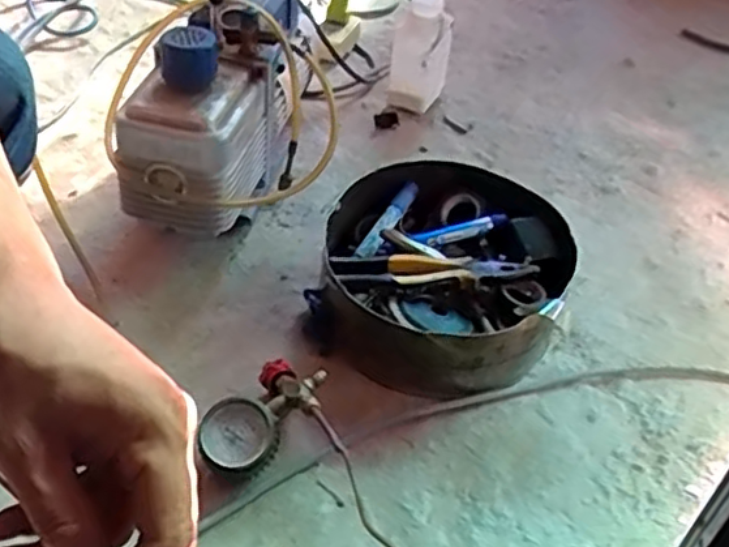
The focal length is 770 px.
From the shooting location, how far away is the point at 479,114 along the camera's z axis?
111.7cm

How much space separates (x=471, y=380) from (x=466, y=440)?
2.11 inches

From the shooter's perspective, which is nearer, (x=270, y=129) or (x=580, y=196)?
(x=270, y=129)

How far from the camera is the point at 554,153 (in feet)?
3.439

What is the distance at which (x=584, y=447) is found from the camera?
0.711 meters

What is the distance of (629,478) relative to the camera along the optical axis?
2.271 ft

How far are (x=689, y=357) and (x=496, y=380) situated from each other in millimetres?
208

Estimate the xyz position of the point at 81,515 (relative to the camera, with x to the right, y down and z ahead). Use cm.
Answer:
(-10.3, 8.8, 27.3)

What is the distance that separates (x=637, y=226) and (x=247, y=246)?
46.6 cm

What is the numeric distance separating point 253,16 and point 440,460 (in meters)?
0.491

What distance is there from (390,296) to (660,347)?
0.282 meters

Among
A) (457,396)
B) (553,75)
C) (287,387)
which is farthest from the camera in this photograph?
(553,75)

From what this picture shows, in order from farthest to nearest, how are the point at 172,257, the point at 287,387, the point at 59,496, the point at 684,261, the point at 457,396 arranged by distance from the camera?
the point at 684,261
the point at 172,257
the point at 457,396
the point at 287,387
the point at 59,496

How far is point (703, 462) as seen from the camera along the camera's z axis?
703mm

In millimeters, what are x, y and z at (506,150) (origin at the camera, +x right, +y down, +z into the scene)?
(195, -170, 1082)

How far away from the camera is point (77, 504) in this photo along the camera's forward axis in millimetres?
274

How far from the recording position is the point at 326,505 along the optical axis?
0.641 meters

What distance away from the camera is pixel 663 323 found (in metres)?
0.833

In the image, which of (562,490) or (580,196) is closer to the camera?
(562,490)

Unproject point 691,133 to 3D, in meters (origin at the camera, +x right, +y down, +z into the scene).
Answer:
(0.454, -0.195, 1.115)

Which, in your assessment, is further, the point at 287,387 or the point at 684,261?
the point at 684,261

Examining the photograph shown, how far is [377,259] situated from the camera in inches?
30.49

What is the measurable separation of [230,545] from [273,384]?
0.464ft
